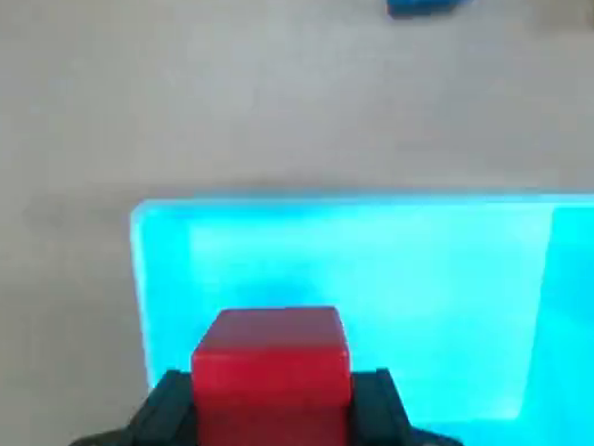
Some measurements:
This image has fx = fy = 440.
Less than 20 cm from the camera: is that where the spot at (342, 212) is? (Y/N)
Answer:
N.
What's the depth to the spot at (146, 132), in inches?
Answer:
13.2 in.
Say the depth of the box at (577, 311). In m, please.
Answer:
0.334 m.
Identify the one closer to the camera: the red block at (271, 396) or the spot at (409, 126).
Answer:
The red block at (271, 396).
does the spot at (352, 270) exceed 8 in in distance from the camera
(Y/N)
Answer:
Y.
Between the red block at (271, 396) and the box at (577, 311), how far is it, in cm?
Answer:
31.1 cm.
